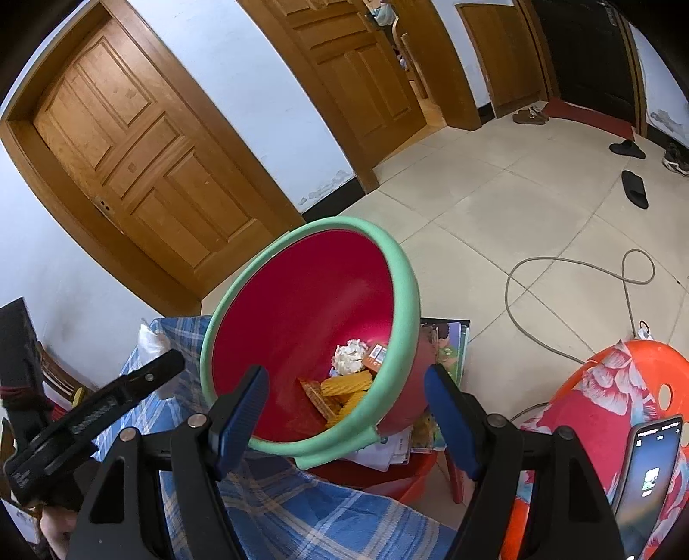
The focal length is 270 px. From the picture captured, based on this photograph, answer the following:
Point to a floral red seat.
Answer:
[603,410]

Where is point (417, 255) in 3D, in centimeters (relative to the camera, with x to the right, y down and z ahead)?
(26.6, -16.0, 92.9)

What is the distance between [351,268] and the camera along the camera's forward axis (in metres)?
0.327

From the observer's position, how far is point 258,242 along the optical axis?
149.5 cm

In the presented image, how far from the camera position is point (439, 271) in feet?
2.772

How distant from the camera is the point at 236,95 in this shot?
0.802 metres

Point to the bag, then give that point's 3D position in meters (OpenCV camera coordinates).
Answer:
(150, 340), at (-0.164, 0.035, 0.178)

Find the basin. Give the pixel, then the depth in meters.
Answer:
(405,275), 0.190 meters

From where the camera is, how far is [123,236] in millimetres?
1094

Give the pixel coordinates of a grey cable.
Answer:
(579, 263)

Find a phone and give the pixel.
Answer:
[650,470]

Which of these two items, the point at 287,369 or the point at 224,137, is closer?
the point at 287,369

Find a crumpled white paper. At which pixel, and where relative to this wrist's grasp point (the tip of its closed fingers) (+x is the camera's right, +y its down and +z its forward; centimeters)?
(348, 355), offset (0.5, 5.4, 29.6)

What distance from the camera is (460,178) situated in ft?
3.540

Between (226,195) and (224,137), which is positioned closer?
(224,137)

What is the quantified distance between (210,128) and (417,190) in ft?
3.268

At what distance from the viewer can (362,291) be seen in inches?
14.26

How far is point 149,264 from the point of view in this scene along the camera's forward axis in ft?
4.048

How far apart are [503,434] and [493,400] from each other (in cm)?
59.9

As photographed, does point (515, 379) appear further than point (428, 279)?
No

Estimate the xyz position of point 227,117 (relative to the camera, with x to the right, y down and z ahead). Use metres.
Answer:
(-0.502, -0.776, 0.849)

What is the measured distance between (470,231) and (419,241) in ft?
0.665

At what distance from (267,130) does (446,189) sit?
0.850m
